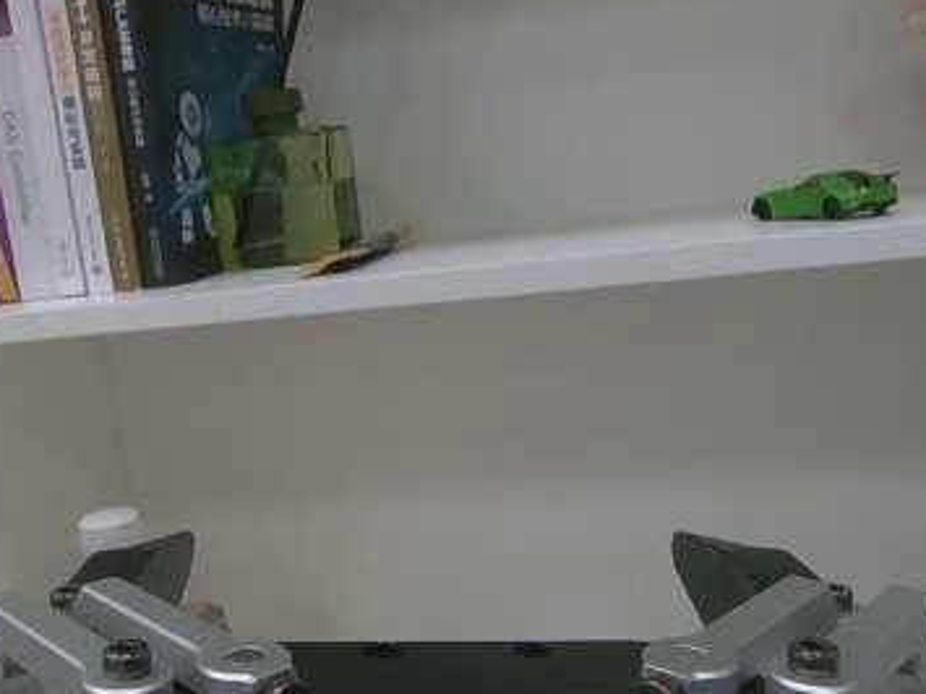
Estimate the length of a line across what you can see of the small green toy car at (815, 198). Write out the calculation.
True size ≈ 7.8 cm
Edges: (751, 208), (896, 186)
Size in the image = √((896 - 751)² + (208 - 186)²) = 147 px
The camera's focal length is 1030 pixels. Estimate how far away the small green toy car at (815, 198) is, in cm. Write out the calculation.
Depth = focal length × true size / size in the image = 1030 × 7.8 / 147 = 54.7 cm
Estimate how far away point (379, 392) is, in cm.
82.9
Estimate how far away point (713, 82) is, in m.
0.73
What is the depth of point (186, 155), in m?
0.67
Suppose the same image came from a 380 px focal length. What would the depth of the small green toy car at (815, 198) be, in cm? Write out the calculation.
Depth = focal length × true size / size in the image = 380 × 7.8 / 147 = 20.2 cm
